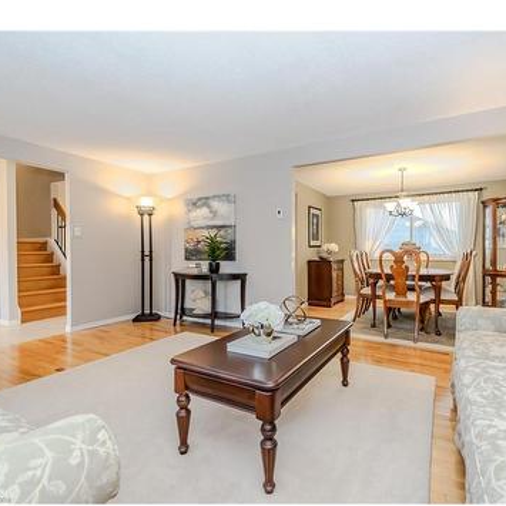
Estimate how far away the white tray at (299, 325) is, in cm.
201.0
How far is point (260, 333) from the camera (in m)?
1.657
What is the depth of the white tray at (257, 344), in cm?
165.0
